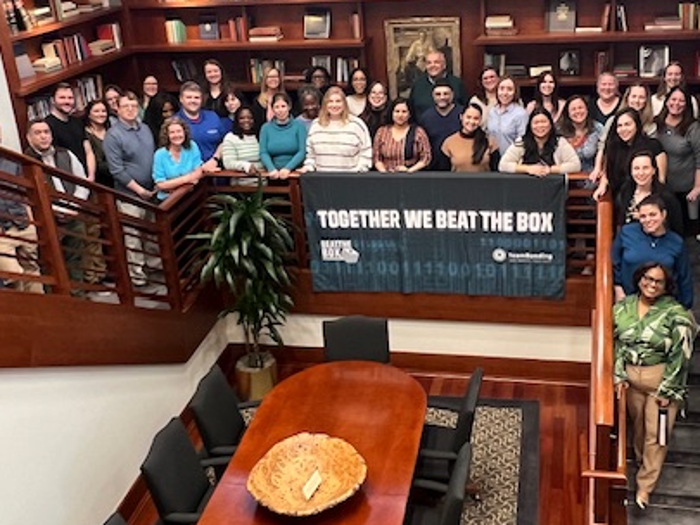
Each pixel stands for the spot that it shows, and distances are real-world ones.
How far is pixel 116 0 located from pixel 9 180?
506 cm

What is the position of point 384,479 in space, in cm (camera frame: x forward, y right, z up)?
(415, 18, -108)

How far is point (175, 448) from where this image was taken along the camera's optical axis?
4556 mm

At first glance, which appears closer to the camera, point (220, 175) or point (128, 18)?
point (220, 175)

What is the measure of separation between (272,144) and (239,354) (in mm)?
1870

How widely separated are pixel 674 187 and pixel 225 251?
10.7 ft

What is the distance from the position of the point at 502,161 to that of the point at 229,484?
3.04 meters

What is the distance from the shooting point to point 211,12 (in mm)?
8798

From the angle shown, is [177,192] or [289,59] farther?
[289,59]

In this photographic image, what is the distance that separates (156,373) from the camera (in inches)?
235

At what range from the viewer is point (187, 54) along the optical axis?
9.00 meters

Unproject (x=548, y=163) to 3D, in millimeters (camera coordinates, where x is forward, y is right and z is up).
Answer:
(5836, 1429, 715)

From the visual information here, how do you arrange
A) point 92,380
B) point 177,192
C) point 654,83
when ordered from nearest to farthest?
point 92,380
point 177,192
point 654,83

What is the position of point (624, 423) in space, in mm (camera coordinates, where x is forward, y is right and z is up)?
(4597, 1547, -909)

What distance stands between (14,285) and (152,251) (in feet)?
3.73

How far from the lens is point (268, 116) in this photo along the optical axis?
22.9 ft

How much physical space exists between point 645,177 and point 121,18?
20.0 feet

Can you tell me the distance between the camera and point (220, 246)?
20.2 ft

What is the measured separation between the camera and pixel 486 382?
257 inches

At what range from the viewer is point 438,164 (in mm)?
6219

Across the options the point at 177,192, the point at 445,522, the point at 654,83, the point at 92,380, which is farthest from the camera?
the point at 654,83

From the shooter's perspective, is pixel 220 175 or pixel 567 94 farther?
pixel 567 94

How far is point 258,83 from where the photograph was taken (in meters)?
8.79
